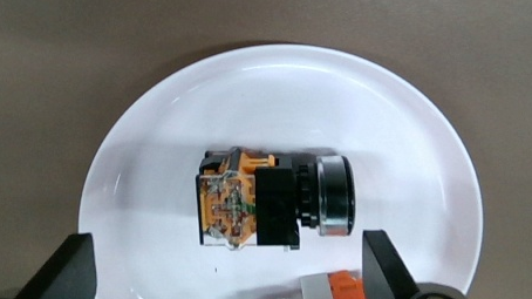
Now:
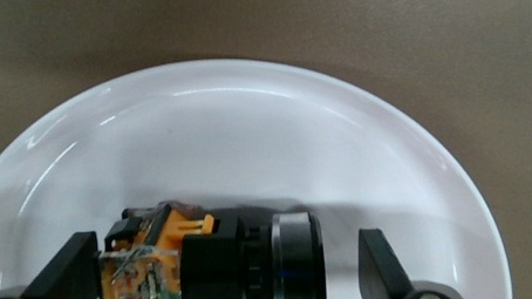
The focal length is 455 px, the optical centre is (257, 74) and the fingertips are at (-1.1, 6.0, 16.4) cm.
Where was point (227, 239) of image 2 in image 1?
[287, 169]
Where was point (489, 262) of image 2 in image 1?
[468, 197]
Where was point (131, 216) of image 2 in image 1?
[212, 156]
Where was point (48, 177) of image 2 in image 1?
[152, 129]
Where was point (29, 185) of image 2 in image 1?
[140, 135]
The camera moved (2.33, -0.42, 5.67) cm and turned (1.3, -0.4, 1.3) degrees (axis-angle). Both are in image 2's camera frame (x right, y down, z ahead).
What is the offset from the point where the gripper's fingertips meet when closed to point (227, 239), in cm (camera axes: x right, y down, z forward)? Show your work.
Same point in image 1: (287, 169)
Lens distortion: small
With the camera's turn undone = (287, 169) rotated by (-1.3, 0.4, -1.3) degrees = (293, 179)
Disparity in x = 293 - 227 = 66 px
Pixels from centre = 293 - 257 = 36 px
Depth = (focal length * move right - pixels from centre * move ahead) / disparity = (455 * 2.33 - 36 * 5.67) / 66 = (1060.15 - 204.12) / 66 = 856.03 / 66 = 13.0 cm
Right of the camera = (x - centre x) * depth / focal length = (227 - 257) * 13.0 / 455 = -0.9 cm
Down from the camera = (y - centre y) * depth / focal length = (239 - 74) * 13.0 / 455 = 4.7 cm
From the fingertips = (right, down, depth) - fingertips = (-0.9, 4.7, 13.0) - (-1.1, 6.0, 16.4) = (0.2, -1.3, -3.4) cm
Would the fingertips close on that exact spot? maybe
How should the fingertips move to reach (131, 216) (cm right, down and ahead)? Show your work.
Same point in image 1: (212, 156)
Lens distortion: small
With the camera's turn undone = (212, 156) rotated by (-1.3, 0.4, -1.3) degrees = (217, 168)
Disparity in x = 217 - 131 = 86 px
Pixels from centre = 217 - 257 = -40 px
Depth = (focal length * move right - pixels from centre * move ahead) / disparity = (455 * 2.33 - (-40) * 5.67) / 86 = (1060.15 - (-226.8)) / 86 = 1286.95 / 86 = 15.0 cm
Right of the camera = (x - centre x) * depth / focal length = (131 - 257) * 15.0 / 455 = -4.2 cm
Down from the camera = (y - centre y) * depth / focal length = (216 - 74) * 15.0 / 455 = 4.7 cm
From the fingertips = (right, down, depth) - fingertips = (-4.2, 4.7, 15.0) - (-1.1, 6.0, 16.4) = (-3.1, -1.3, -1.4) cm
Would the fingertips close on that exact spot? maybe
